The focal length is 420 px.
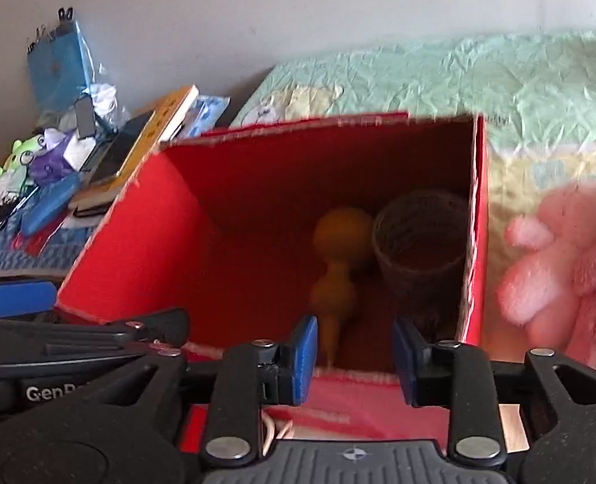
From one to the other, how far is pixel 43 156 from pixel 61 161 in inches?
3.00

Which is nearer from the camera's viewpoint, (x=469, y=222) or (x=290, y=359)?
(x=290, y=359)

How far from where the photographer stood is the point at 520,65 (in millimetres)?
485

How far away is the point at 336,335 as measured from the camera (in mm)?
318

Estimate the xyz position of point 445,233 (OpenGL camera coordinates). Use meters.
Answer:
(0.122, 0.007, -0.342)

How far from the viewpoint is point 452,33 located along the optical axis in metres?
0.583

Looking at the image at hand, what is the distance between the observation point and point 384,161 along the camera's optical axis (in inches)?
12.26

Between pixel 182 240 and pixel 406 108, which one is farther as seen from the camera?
pixel 406 108

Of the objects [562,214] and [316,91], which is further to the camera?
[316,91]

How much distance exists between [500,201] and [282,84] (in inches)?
16.96

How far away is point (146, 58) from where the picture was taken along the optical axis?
810mm

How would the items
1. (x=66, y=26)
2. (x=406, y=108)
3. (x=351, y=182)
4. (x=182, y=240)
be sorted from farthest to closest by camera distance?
(x=66, y=26) → (x=406, y=108) → (x=182, y=240) → (x=351, y=182)

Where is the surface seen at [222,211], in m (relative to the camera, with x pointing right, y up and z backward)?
(-0.079, 0.031, -0.437)

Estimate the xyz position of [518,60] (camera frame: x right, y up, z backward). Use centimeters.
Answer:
(29.8, 25.1, -49.3)

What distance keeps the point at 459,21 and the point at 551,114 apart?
0.257 metres

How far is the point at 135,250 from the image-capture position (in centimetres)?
36.3

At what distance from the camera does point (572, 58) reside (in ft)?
1.488

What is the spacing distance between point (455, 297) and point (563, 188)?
0.367 feet

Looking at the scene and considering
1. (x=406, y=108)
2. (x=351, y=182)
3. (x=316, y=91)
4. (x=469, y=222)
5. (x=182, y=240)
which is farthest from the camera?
(x=316, y=91)

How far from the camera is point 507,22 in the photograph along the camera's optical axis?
0.533 meters

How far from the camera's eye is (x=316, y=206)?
38.0 cm

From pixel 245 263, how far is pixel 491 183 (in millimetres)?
252

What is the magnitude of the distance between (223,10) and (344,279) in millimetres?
591
